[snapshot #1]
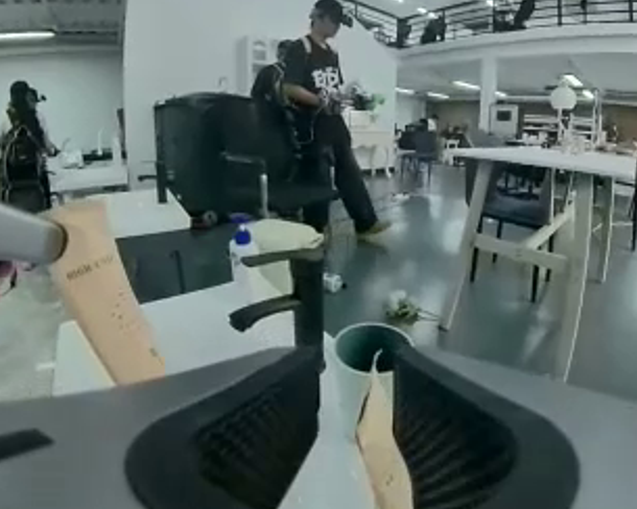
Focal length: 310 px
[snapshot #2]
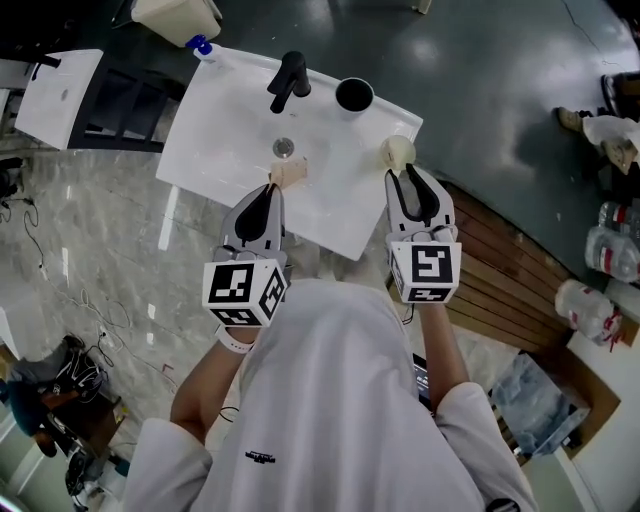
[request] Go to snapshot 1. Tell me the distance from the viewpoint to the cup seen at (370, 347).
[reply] approximately 0.3 m
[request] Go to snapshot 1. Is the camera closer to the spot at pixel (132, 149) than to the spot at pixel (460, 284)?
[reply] no
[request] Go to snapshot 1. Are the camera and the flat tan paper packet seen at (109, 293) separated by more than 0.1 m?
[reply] yes
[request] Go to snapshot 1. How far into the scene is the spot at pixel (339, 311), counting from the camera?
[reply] approximately 1.4 m
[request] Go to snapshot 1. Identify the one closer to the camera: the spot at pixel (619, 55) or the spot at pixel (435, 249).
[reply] the spot at pixel (435, 249)
